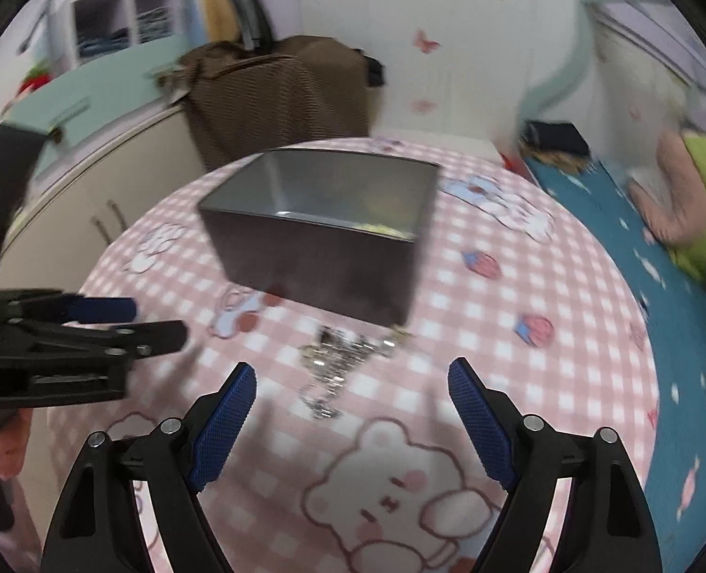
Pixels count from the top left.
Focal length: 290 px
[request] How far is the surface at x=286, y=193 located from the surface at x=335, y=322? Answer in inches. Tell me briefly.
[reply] My estimate is 5.4 in.
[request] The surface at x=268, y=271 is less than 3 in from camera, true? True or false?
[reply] False.
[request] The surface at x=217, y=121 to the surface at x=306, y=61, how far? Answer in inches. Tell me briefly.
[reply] Straight line: 14.4 in.
